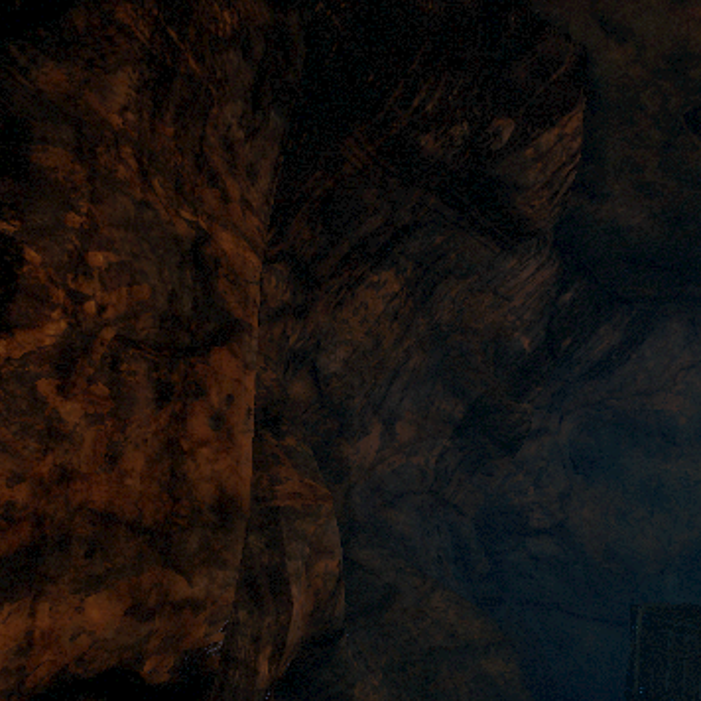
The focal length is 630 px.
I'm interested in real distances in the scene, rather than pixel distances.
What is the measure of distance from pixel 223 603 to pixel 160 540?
12.8 inches

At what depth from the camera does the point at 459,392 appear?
23.1 ft

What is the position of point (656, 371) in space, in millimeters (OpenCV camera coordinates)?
(4067, 306, 8181)

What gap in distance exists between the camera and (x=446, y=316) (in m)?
5.85

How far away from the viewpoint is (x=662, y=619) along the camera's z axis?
219 inches

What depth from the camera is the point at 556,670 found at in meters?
7.51

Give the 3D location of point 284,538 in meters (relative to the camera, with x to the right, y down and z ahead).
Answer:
(-0.35, 1.01, 3.27)

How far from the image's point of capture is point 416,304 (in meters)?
5.27

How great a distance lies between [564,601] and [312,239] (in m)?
6.81

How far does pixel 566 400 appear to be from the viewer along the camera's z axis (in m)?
8.33

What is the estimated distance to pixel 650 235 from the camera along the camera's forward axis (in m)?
5.82

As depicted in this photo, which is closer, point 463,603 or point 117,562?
point 117,562

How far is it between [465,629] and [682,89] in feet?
15.2

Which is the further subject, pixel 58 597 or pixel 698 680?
pixel 698 680

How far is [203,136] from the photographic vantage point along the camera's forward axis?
7.33 feet

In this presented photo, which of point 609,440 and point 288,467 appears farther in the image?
point 609,440

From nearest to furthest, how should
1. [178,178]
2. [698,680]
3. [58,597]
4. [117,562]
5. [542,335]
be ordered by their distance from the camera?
[58,597]
[117,562]
[178,178]
[698,680]
[542,335]

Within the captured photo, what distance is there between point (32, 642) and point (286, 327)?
2.88m

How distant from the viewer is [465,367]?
22.6 feet

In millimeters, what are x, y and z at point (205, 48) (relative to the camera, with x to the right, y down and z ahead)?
(-451, -937, 2219)

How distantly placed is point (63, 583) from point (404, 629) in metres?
4.42

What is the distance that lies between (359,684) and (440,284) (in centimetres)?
322

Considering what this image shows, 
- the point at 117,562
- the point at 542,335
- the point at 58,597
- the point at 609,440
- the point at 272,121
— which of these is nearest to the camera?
the point at 58,597
